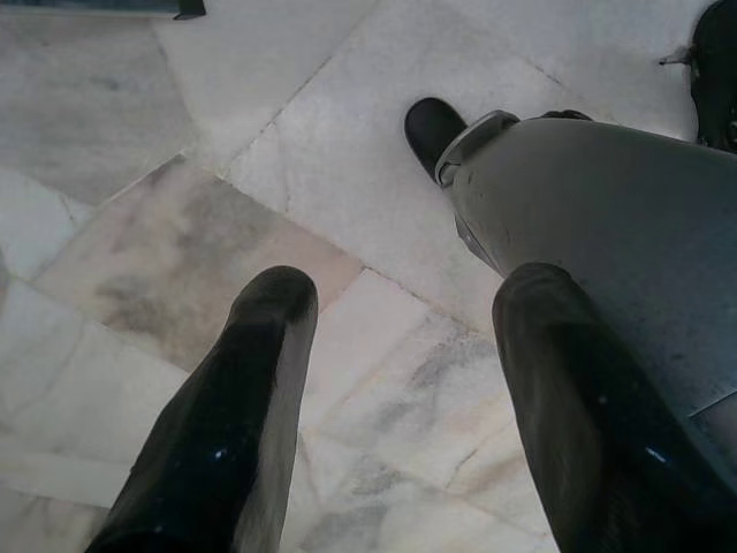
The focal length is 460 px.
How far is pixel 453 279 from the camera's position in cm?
61.3

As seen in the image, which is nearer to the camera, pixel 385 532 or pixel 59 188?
pixel 59 188

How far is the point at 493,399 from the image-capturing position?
0.676 m

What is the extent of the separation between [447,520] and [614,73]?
0.695m

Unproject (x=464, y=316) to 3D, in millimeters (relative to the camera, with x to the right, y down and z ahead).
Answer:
(126, 53, 631)

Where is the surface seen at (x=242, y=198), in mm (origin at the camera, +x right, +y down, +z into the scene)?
(-164, -99, 581)

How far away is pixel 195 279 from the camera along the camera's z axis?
61.9 cm

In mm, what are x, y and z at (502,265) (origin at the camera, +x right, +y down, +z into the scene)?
(43, -4, 151)

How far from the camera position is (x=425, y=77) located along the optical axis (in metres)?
0.535

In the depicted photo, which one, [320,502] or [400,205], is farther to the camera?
[320,502]

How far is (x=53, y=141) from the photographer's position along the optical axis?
566mm

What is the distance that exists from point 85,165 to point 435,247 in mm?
455

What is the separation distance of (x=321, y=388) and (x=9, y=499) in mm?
676

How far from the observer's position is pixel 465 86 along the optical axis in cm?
53.8

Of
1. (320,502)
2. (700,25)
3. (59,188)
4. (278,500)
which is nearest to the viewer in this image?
(278,500)

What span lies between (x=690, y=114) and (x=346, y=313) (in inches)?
18.98

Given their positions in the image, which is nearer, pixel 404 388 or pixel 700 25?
pixel 700 25

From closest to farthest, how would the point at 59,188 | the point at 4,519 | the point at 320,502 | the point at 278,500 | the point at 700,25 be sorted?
the point at 278,500 → the point at 700,25 → the point at 59,188 → the point at 320,502 → the point at 4,519

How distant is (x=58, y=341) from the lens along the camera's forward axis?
668mm

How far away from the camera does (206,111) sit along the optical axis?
54.7 centimetres

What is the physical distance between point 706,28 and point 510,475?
0.640 metres

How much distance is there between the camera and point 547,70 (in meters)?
0.529

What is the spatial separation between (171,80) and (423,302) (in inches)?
16.30
